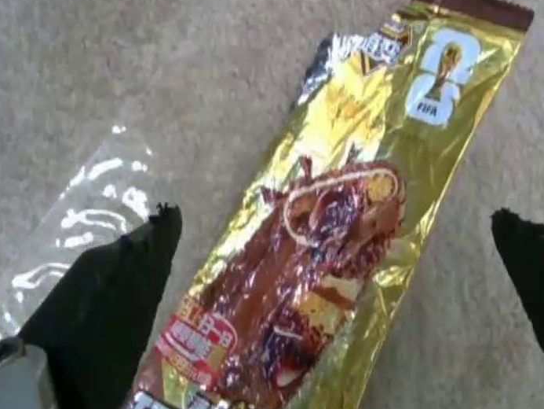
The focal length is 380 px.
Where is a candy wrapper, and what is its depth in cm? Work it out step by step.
Position in the image: (253, 377)
Opposite edges: (234, 216), (398, 303)
Apparent size = √((398 - 234)² + (303 - 216)²) = 186 px
Actual size ≈ 7.3 cm
Distance from the camera = focal length × actual size / apparent size = 380 × 7.3 / 186 = 14.9 cm
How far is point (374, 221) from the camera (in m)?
0.154
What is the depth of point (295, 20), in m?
0.190
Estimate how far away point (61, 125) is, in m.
0.181
